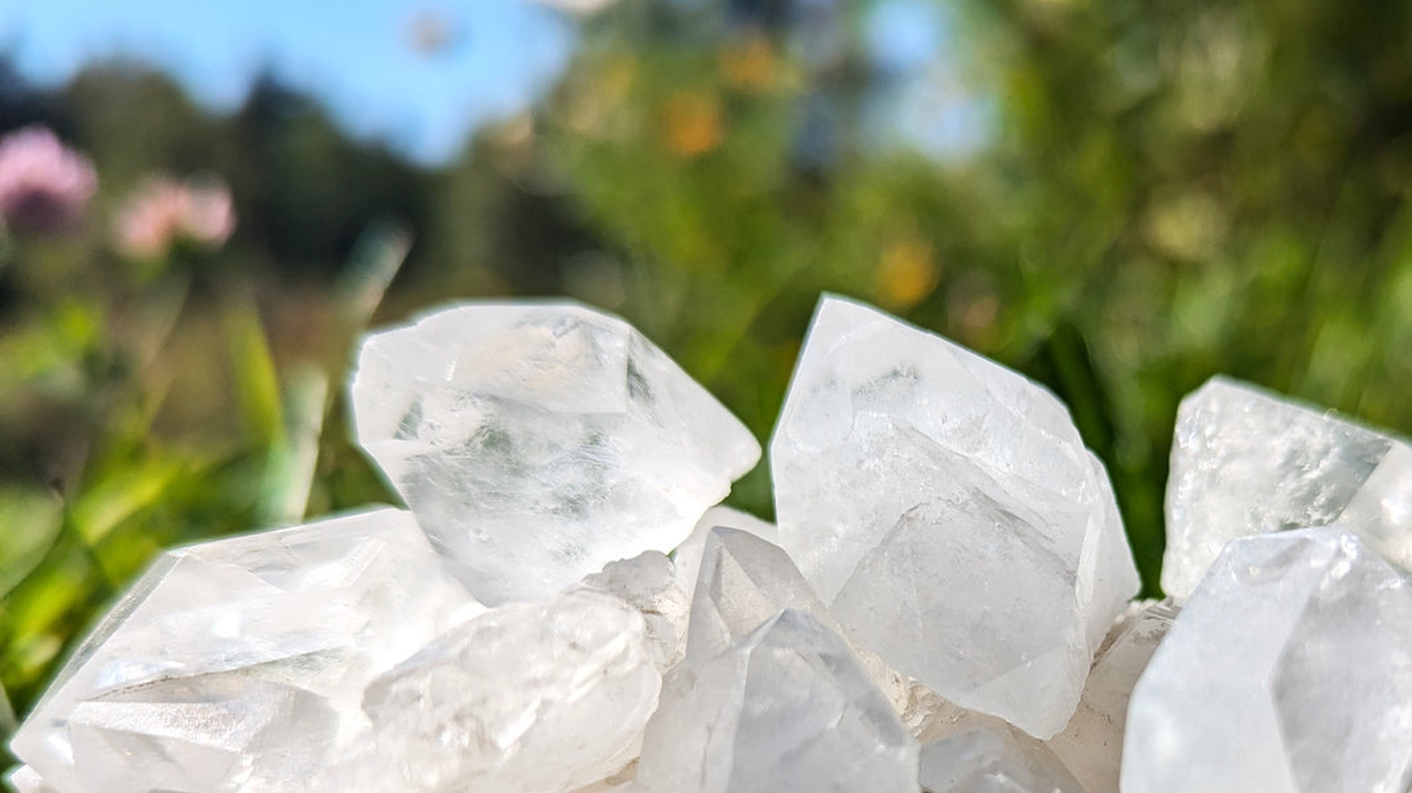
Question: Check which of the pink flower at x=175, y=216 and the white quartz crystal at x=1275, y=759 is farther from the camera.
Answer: pink flower

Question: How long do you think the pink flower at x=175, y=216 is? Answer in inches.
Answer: 0.9

